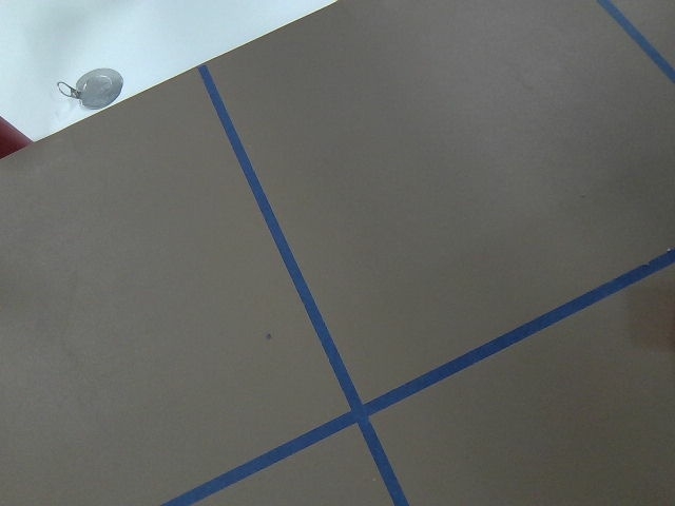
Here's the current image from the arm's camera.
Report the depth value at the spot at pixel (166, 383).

429 millimeters

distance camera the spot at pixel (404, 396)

402 millimeters

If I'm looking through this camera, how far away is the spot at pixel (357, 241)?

450 millimeters

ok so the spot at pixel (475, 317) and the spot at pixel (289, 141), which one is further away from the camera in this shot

the spot at pixel (289, 141)

